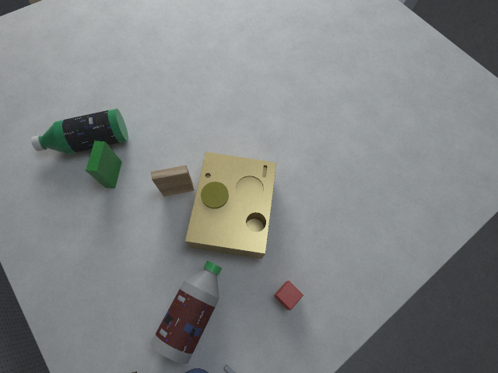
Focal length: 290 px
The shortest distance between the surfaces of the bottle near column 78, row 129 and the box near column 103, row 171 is 1 inch.
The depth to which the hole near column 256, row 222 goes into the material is 2 inches.
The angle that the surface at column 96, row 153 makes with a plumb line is 89 deg.
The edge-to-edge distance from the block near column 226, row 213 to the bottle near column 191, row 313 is 1 inch.
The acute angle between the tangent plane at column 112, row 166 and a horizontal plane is 90 deg.
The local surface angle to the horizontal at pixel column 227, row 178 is 0 deg.
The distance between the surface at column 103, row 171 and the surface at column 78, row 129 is 4 inches.
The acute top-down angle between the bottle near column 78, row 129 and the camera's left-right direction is 17 deg.
